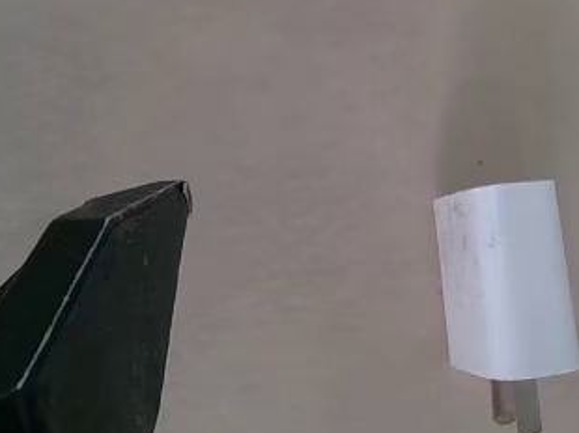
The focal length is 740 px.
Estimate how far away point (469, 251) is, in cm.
19.3
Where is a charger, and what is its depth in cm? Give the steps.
Position in the image: (508, 279)
Edge pixels: (446, 319), (572, 302)
Apparent size = sqrt((572 - 446)**2 + (319 - 302)**2) = 127 px
True size ~ 3.4 cm
Depth = focal length * true size / apparent size = 740 * 3.4 / 127 = 19.8 cm
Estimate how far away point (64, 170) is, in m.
0.201
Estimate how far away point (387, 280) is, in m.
0.218
